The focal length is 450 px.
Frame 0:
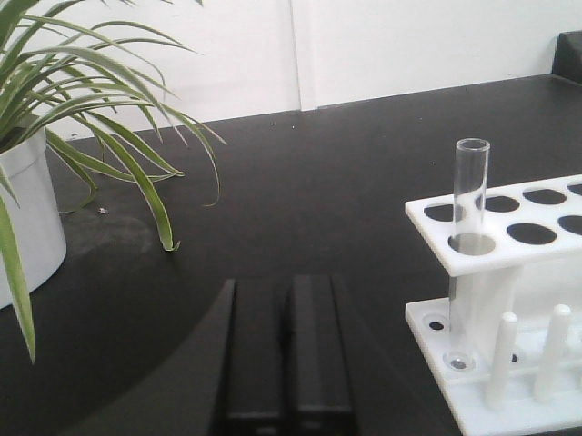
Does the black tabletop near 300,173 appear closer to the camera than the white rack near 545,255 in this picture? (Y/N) N
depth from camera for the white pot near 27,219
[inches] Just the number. 14.5
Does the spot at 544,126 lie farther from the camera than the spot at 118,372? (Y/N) Y
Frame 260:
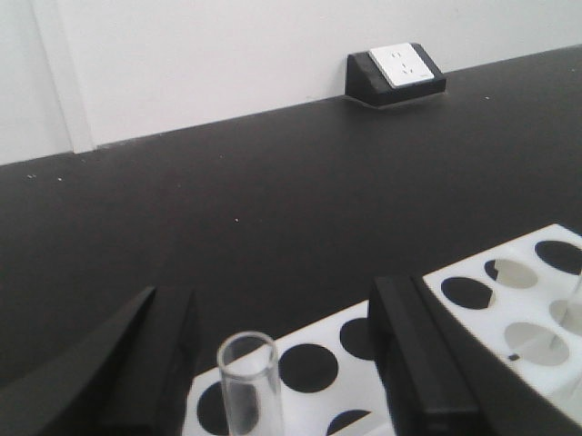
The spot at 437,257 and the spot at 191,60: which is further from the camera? spot at 191,60
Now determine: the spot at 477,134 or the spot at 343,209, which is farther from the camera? spot at 477,134
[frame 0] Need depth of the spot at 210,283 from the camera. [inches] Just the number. 15.1
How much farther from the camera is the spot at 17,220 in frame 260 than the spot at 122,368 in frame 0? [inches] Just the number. 5.8
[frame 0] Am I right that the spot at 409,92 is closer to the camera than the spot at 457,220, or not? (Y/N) N
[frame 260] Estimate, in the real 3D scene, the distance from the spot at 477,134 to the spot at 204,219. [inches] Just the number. 15.2
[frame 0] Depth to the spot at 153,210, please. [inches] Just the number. 18.2
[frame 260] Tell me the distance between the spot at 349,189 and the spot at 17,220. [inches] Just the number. 13.6
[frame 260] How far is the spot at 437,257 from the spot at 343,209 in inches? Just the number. 4.3
